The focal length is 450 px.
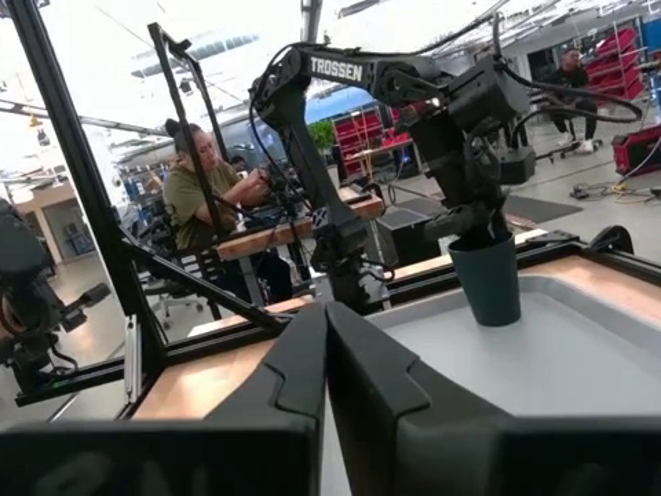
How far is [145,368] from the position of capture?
0.75m

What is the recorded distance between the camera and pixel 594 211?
366.9 cm

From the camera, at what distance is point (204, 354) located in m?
0.78

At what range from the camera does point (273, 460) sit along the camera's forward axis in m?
0.03

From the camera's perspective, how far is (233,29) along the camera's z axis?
469.7 cm

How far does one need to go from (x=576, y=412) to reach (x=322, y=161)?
0.49 metres

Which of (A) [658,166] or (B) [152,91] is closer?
(A) [658,166]

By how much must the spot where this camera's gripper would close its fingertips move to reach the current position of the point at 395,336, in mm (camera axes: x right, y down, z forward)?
(90, 106, 528)

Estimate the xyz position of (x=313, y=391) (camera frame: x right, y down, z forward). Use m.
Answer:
(-0.003, 0.021, 0.064)

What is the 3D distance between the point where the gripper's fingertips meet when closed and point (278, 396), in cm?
4.8

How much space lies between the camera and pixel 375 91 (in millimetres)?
586

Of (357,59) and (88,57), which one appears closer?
(357,59)

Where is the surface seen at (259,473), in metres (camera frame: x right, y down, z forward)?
(-0.006, 0.018, 0.035)

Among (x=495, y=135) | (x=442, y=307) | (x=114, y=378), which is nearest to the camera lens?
(x=495, y=135)

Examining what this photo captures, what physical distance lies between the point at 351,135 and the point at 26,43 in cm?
457.0

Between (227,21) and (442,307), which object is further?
(227,21)

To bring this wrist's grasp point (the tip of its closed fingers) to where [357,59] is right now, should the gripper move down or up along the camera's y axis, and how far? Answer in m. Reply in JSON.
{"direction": "up", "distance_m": 0.268}

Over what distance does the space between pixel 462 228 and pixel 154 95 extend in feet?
16.84

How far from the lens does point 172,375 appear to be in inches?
28.94

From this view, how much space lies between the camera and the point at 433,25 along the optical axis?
17.426 ft

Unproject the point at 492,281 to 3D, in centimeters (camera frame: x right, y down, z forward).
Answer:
(19.5, 4.1, 56.6)

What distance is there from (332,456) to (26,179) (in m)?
5.55

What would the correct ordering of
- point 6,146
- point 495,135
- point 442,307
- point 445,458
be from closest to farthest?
point 445,458 < point 495,135 < point 442,307 < point 6,146

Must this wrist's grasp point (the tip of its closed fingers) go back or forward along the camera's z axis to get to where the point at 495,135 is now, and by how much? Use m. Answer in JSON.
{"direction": "forward", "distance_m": 0.424}

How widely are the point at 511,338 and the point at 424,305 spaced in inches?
5.74

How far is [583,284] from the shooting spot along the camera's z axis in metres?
0.64

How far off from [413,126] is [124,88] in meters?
5.04
